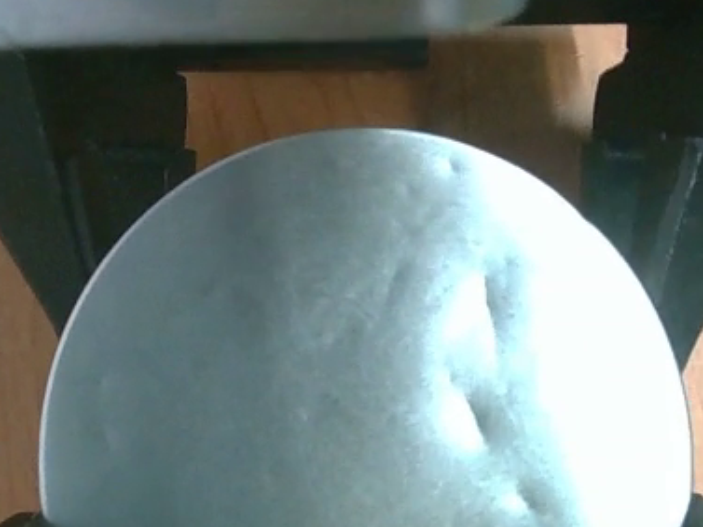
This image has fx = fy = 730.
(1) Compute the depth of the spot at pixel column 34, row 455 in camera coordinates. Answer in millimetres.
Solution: 161
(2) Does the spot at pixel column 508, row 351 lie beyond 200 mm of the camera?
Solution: No.
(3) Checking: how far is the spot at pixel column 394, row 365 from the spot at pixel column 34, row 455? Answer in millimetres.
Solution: 108
